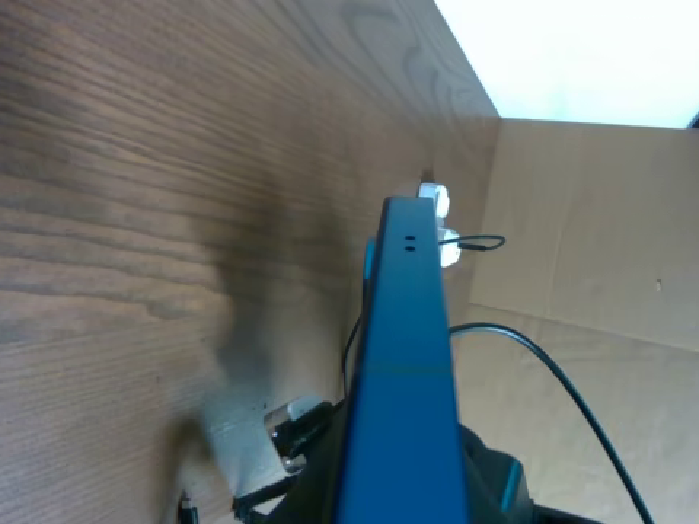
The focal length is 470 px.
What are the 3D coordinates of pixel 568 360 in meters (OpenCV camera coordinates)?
(0.444, 0.199, 0.918)

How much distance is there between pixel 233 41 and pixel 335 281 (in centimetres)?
23.9

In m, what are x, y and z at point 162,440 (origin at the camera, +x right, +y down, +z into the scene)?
(-0.114, 0.110, 0.302)

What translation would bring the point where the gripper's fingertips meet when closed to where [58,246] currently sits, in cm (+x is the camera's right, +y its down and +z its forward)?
(-13.8, -4.1, 13.0)

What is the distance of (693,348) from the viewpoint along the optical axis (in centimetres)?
81.7

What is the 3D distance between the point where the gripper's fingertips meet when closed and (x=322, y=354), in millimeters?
382

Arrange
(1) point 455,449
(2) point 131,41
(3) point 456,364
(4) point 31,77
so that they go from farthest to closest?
(3) point 456,364 → (2) point 131,41 → (4) point 31,77 → (1) point 455,449

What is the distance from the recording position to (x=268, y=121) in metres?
0.336

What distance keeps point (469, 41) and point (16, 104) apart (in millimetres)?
607

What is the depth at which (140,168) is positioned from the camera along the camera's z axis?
254 mm

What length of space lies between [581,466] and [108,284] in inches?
37.57

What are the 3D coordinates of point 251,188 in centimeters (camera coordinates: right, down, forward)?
(-6.6, -5.0, 33.3)

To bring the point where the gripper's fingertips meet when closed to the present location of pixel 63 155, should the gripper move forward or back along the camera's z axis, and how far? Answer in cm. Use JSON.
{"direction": "forward", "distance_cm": 12.4}

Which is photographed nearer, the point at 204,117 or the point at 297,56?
the point at 204,117

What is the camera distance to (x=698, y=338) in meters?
0.814

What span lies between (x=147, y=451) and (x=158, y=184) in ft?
0.524

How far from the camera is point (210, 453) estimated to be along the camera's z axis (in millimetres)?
346

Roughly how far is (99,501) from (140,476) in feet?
0.085

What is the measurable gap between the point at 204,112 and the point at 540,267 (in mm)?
825

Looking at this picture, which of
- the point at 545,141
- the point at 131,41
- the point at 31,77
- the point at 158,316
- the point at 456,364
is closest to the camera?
the point at 31,77

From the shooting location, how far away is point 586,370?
90.2 centimetres

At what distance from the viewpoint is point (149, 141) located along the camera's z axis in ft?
0.839

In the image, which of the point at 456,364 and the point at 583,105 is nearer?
the point at 583,105

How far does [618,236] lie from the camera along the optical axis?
2.884 ft

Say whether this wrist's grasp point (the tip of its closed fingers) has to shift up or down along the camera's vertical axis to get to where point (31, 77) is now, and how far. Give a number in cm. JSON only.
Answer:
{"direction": "up", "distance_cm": 10.8}

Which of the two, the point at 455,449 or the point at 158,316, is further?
the point at 158,316

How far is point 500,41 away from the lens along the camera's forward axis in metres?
0.642
